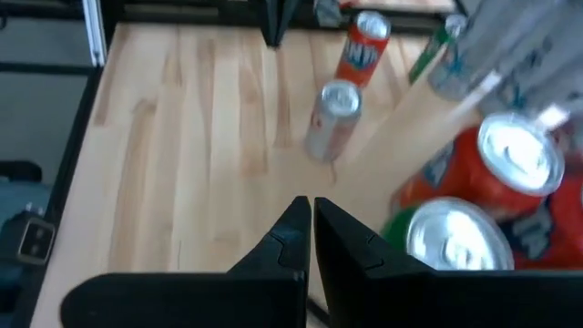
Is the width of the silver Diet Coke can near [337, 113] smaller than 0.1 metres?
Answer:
yep
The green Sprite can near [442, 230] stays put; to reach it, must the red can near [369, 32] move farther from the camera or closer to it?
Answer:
closer
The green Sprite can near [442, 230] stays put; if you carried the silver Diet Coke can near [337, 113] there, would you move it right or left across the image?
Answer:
right
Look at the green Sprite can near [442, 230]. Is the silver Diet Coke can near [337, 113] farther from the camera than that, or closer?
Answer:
farther
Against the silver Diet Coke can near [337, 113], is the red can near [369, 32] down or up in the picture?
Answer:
up
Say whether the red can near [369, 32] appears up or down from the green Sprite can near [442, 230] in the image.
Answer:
up
